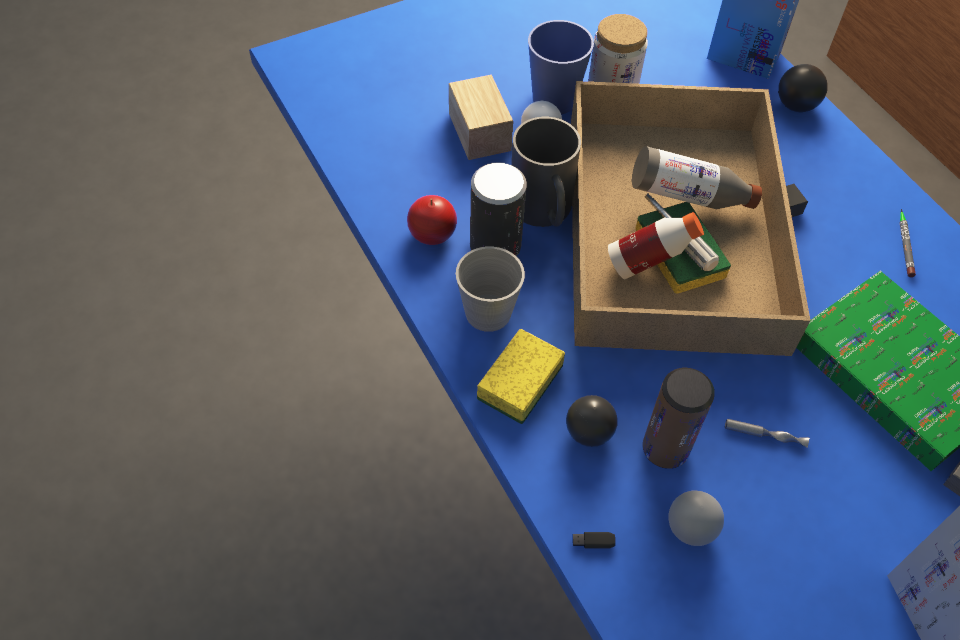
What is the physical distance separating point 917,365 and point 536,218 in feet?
1.600

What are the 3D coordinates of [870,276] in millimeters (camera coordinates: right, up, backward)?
(495, 55, -1236)

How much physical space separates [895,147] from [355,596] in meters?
1.786

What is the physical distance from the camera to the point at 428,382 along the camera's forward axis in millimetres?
2115

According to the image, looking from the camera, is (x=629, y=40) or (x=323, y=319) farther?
(x=323, y=319)

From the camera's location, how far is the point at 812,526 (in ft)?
3.422

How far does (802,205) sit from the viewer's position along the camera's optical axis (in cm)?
127.4

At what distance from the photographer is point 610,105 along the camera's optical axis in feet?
4.419

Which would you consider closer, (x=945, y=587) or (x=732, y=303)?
(x=945, y=587)

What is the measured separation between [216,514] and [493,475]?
0.558 metres

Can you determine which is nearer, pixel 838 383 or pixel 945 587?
pixel 945 587

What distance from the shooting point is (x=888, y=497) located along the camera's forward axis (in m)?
1.064

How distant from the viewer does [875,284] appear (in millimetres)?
1185

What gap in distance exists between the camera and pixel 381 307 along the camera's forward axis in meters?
2.225

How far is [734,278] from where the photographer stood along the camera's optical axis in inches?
48.28

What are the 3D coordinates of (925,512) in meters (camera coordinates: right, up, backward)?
(0.482, -0.208, -1.055)

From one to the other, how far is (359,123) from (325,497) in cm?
87.4
